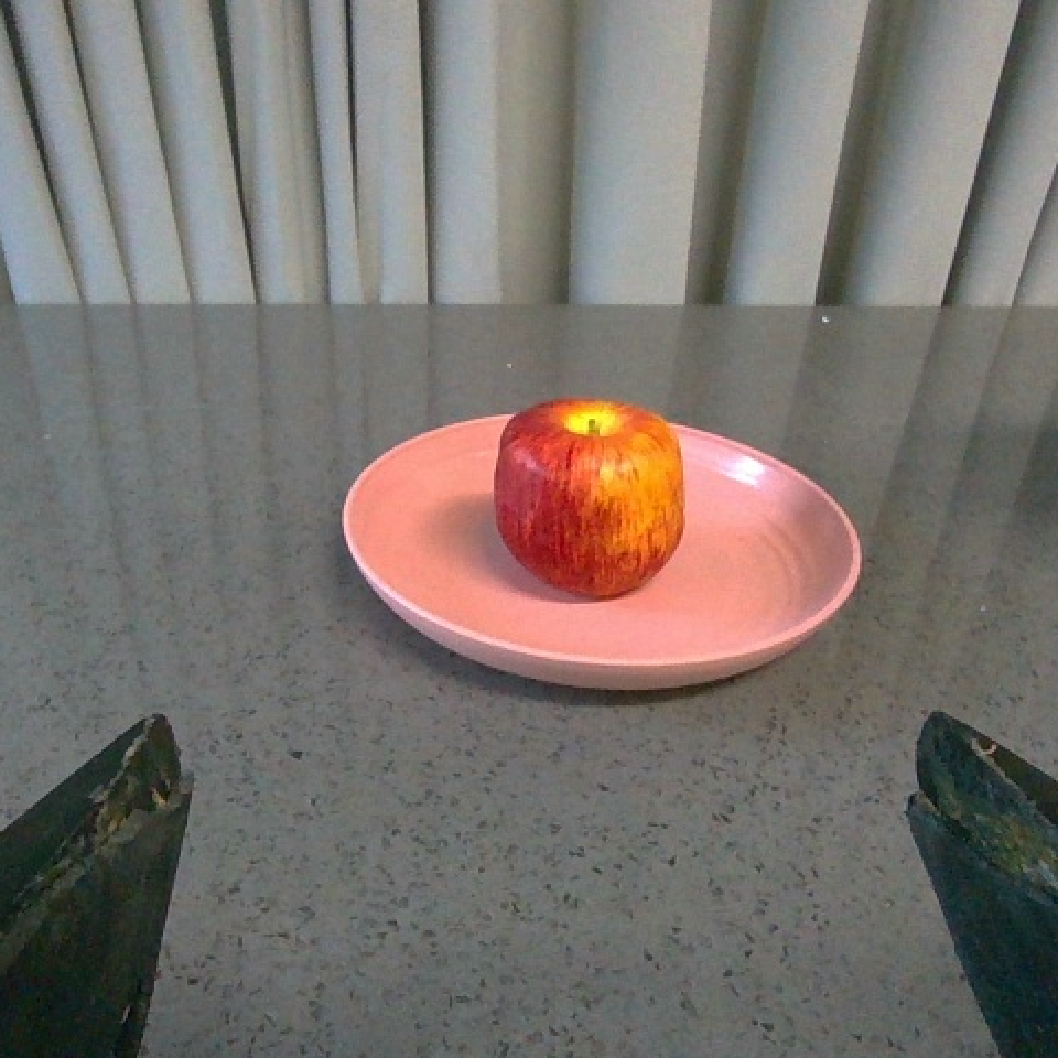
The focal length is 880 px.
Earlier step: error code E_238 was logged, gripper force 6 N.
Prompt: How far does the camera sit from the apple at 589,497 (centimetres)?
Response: 29.8 cm.

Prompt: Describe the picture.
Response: A red and yellow apple sits on a pink plate on a speckled grey table, with a pale curtain behind and two dark gripper fingers in front.

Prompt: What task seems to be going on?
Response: picking or placing an apple on a plate

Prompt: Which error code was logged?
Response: E_238

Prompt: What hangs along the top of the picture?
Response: pale grey curtain

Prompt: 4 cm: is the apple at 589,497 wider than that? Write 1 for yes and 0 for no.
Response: 1

